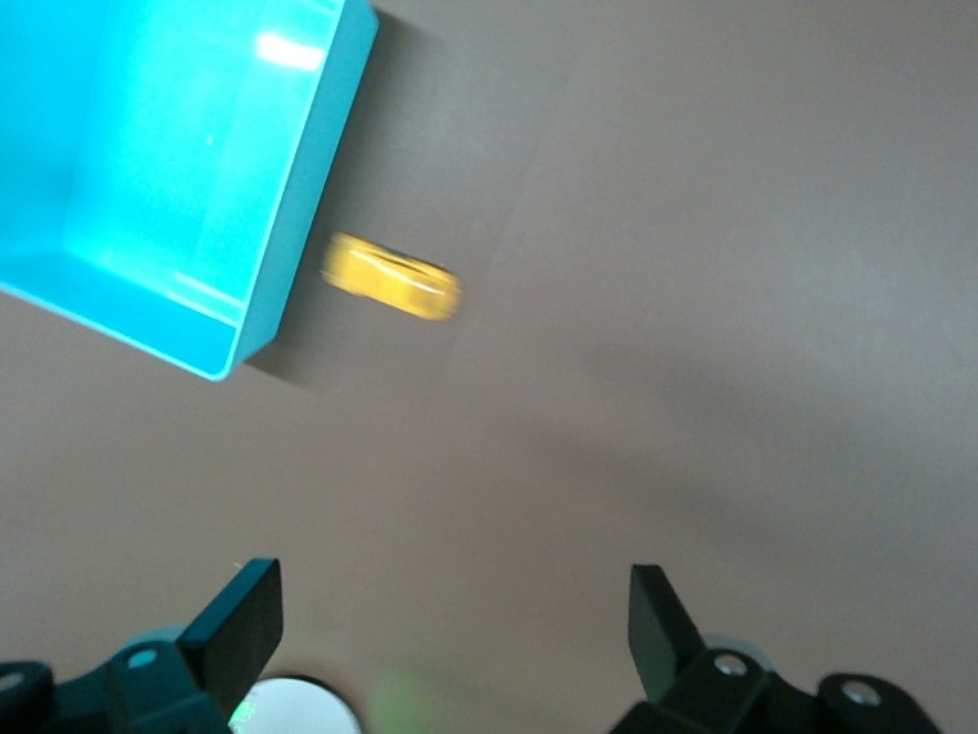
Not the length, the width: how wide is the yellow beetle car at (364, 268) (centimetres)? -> 4.7 centimetres
